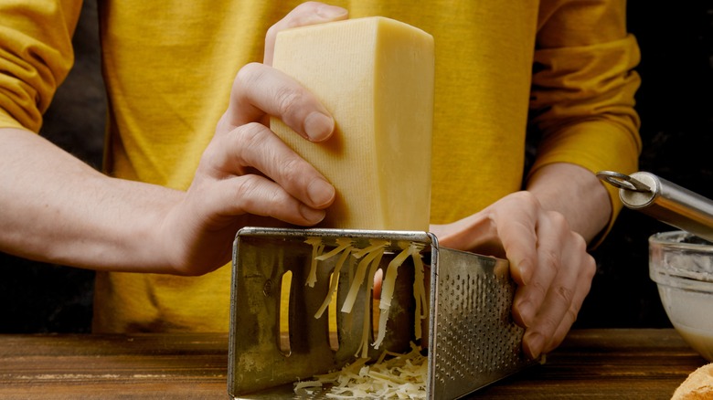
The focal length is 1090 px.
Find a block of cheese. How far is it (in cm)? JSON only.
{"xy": [367, 117], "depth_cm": 62.6}
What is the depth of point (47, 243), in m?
0.86
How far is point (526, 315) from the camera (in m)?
0.75
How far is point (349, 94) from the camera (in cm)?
63.0
